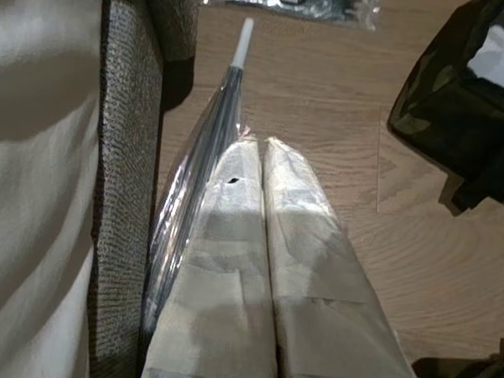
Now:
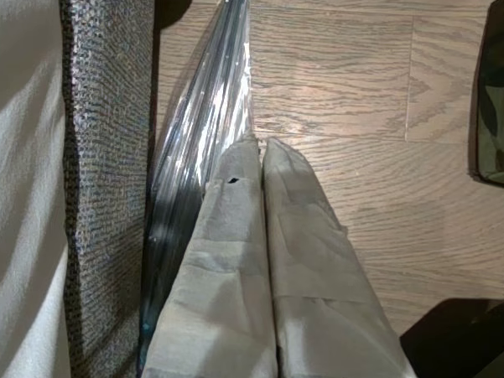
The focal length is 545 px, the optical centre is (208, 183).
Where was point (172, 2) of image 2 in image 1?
[175, 89]
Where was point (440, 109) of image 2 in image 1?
[406, 185]
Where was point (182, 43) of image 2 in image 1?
[182, 124]
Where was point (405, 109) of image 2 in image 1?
[376, 184]
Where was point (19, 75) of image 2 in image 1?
[76, 98]
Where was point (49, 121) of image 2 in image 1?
[90, 140]
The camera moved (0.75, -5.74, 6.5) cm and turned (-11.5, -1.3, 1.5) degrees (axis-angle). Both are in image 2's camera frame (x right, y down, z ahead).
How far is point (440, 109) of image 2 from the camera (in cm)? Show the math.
Match in image 1: (406, 185)
Lens distortion: small
Without the rotation = (406, 185) rotated by (11.5, 1.3, -1.5) degrees = (423, 68)
Shift in y = 68 - 109 = -41 px
Pixels from centre = 68 - 183 = -115 px
Depth = (focal length * move down - pixels from centre * move ahead) / shift = (545 * (-5.74) - (-115) * 6.5) / (-41) = (-3128.3 - (-747.5)) / (-41) = -2380.8 / (-41) = 58.1 cm
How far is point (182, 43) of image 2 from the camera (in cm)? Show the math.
Match in image 1: (182, 124)
Lens distortion: small
Without the rotation = (182, 124) rotated by (11.5, 1.3, -1.5) degrees = (190, 10)
Shift in y = 10 - 43 = -33 px
Pixels from centre = 10 - 183 = -173 px
Depth = (focal length * move down - pixels from centre * move ahead) / shift = (545 * (-5.74) - (-173) * 6.5) / (-33) = (-3128.3 - (-1124.5)) / (-33) = -2003.8 / (-33) = 60.7 cm
